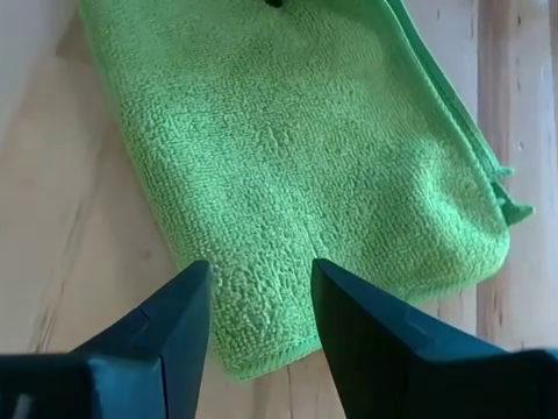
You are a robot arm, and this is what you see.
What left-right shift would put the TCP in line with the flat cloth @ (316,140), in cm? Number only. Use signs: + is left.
-3.0
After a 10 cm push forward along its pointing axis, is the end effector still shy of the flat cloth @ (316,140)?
No
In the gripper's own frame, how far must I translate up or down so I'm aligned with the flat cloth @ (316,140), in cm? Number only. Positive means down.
-2.5
